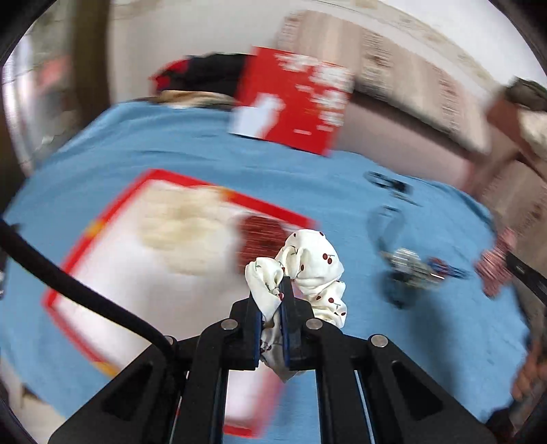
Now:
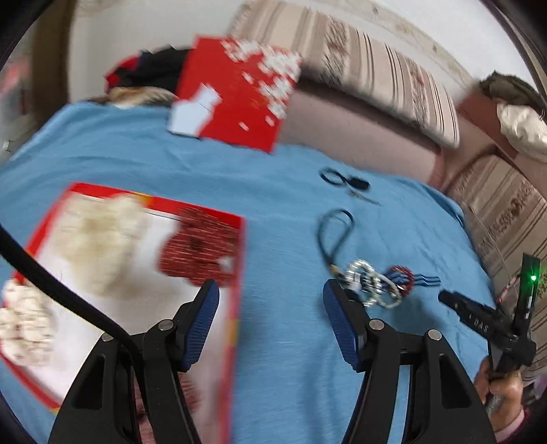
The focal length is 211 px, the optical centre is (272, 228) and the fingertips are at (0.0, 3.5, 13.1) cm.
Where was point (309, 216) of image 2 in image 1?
[362, 212]
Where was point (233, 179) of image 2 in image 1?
[298, 178]
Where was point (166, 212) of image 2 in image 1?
[241, 206]
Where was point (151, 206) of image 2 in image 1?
[228, 198]
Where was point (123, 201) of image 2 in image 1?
[203, 191]
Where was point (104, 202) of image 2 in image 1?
[183, 191]
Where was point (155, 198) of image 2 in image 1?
[229, 192]
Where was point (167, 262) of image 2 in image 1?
[246, 251]
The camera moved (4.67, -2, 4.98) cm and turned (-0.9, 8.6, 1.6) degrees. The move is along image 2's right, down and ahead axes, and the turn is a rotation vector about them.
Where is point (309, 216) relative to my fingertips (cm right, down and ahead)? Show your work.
Same point in image 1: (362, 212)
Lens distortion: too large to triangulate
Depth ≈ 31.4 cm
Right of the camera ≈ 5.7 cm
Down from the camera ≈ -1.8 cm
From the fingertips = (right, down, depth) − fingertips = (5.7, -1.8, 31.4) − (0.0, 3.5, 13.1) = (5.7, -5.3, 18.3) cm
Between the fingers? no
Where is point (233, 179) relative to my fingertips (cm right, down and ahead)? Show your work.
Same point in image 1: (298, 178)
Lens distortion: small
With the camera's turn undone = (298, 178) rotated by (0.9, -8.6, -1.6) degrees = (265, 175)
Parallax in x = 265 − 233 = 32 px
Pixels from centre = 265 − 272 = -7 px
Depth = (focal length × move right − pixels from centre × move ahead) ÷ parallax = (211 × 4.67 − (-7) × 4.98) ÷ 32 = (985.37 − (-34.86)) ÷ 32 = 1020.23 ÷ 32 = 31.9 cm
Right of the camera ≈ -6.0 cm
Down from the camera ≈ -7.8 cm
From the fingertips = (right, down, depth) − fingertips = (-6.0, -7.8, 31.9) − (0.0, 3.5, 13.1) = (-6.0, -11.3, 18.8) cm
Between the fingers? no
